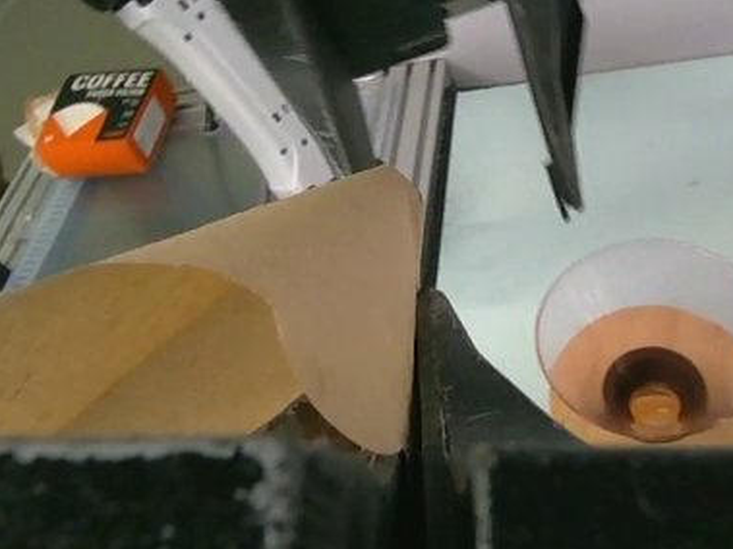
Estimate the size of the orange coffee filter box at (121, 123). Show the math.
Actual size ≈ 15.2 cm
Opposite edges: (45, 123), (169, 123)
Size in pixels = 169 − 45 = 124 px
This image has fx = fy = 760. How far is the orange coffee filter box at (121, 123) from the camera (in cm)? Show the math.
Depth = focal length × actual size / size in pixels = 760 × 15.2 / 124 = 93.2 cm
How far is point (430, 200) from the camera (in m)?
0.776
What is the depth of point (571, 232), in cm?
69.9
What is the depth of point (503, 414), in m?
0.085
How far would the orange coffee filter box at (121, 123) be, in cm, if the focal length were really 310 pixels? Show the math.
Depth = focal length × actual size / size in pixels = 310 × 15.2 / 124 = 38.0 cm
